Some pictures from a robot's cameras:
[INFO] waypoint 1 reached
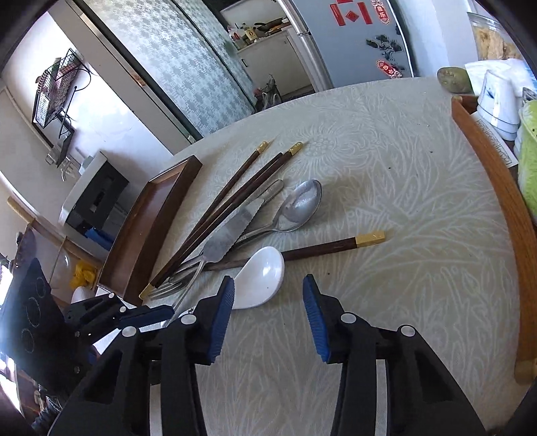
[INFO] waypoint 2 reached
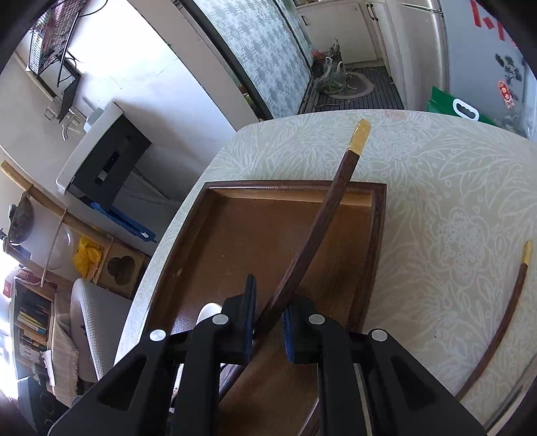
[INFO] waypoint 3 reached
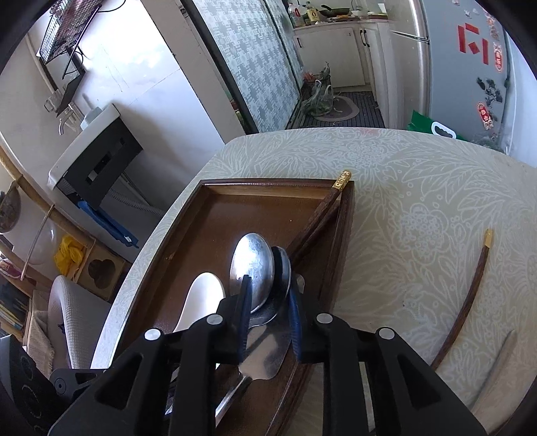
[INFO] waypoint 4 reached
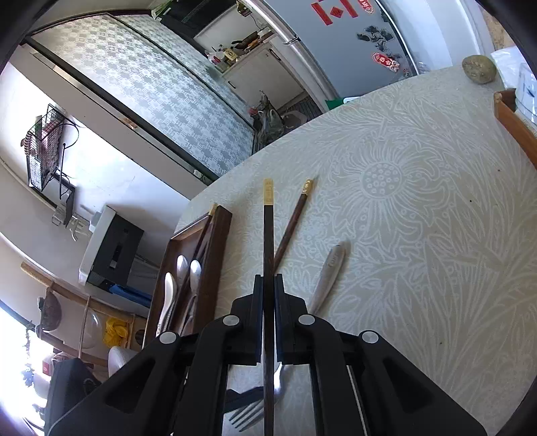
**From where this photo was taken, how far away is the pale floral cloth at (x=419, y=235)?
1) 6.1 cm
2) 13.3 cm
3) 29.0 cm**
2)

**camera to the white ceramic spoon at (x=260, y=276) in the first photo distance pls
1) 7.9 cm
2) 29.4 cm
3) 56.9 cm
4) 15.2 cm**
4)

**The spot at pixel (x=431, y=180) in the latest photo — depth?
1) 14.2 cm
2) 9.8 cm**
1)

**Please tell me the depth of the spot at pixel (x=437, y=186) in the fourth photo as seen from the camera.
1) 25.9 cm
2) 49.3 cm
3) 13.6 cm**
3)

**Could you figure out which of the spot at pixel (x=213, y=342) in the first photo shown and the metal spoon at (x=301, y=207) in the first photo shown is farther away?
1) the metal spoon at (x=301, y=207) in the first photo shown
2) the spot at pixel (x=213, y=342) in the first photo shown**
1)

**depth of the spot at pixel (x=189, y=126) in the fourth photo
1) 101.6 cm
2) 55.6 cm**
1)

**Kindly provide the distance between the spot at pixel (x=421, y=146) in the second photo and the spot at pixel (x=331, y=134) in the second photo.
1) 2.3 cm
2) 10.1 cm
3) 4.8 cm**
2)

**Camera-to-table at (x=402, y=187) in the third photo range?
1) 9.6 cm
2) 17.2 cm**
2)

